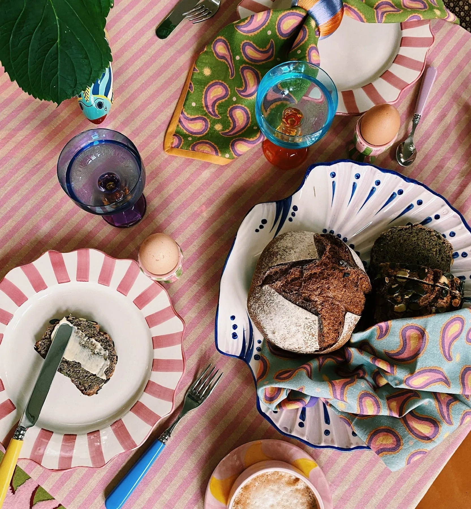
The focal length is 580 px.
In this picture, how far from the camera is the round bread loaf located at (x=307, y=292)? Round it. 61 cm
Please report the distance between the lens and the purple blue wine glass. Round it. 67 cm
Estimate how far the slice of seeded bread located at (x=412, y=247) lies from the round bread loaf located at (x=307, y=292) in the physical scene. Round it. 14 cm
Depth estimate for the slice of seeded bread located at (x=412, y=247), please. Round it. 65 cm
Depth of the silver spoon from the viewer? Round it. 71 cm
